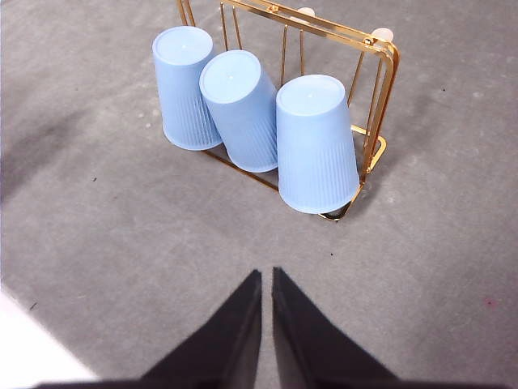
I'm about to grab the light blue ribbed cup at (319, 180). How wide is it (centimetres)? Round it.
around 6 centimetres
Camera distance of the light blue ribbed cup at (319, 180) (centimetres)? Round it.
around 32 centimetres
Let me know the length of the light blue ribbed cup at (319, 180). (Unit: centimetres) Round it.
around 12 centimetres
